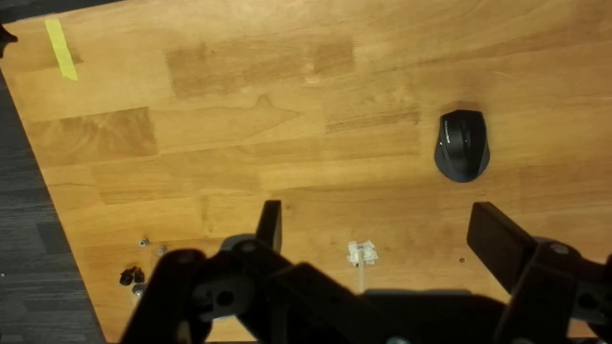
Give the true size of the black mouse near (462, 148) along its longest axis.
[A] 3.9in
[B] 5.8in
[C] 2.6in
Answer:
A
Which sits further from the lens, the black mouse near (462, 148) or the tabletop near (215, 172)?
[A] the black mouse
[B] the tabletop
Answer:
B
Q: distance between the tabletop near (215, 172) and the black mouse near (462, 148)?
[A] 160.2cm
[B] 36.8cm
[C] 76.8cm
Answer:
B
